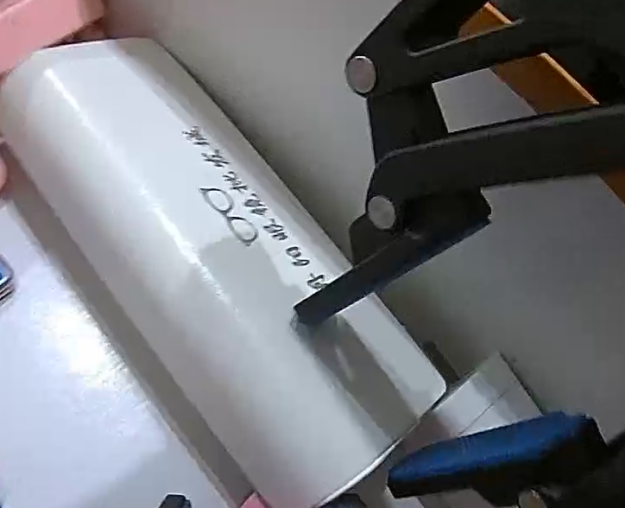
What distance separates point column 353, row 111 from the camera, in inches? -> From the lens, point column 353, row 111 is about 7.4 in away.
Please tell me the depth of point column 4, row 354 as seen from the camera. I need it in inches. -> In this image, the depth of point column 4, row 354 is roughly 7.1 in.
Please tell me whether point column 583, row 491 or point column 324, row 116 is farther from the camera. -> Between point column 324, row 116 and point column 583, row 491, the one that lies farther from the camera is point column 324, row 116.
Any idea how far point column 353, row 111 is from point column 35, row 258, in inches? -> From point column 353, row 111 to point column 35, row 258 it is 4.5 in.
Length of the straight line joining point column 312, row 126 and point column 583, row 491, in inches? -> The vector from point column 312, row 126 to point column 583, row 491 has a length of 5.3 in.
